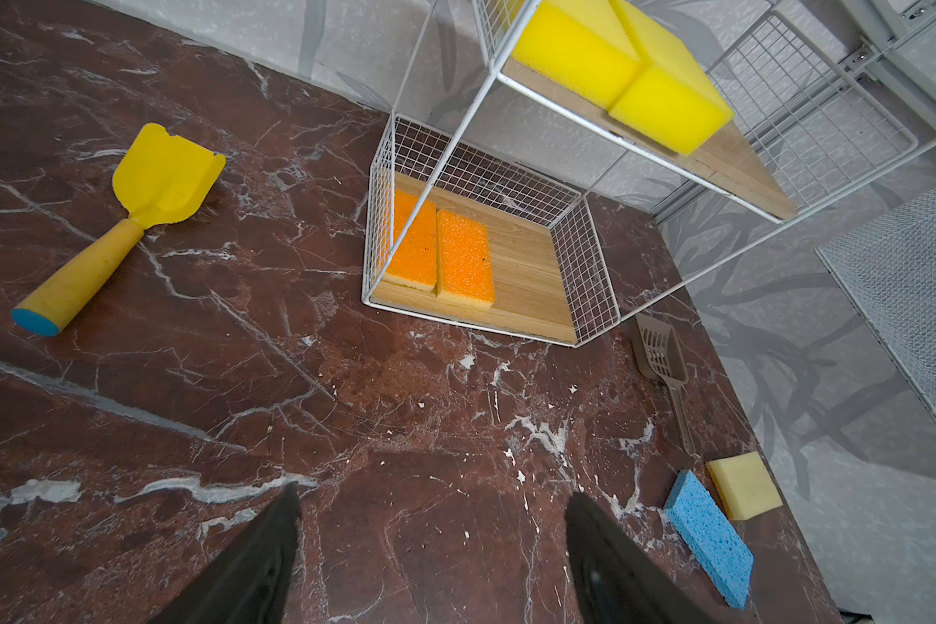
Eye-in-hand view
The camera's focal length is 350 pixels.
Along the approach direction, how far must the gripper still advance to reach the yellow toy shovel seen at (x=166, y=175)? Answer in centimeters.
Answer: 28.2 cm
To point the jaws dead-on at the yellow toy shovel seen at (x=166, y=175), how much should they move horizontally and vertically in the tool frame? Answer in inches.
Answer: Left 9.4 in, then up 1.9 in
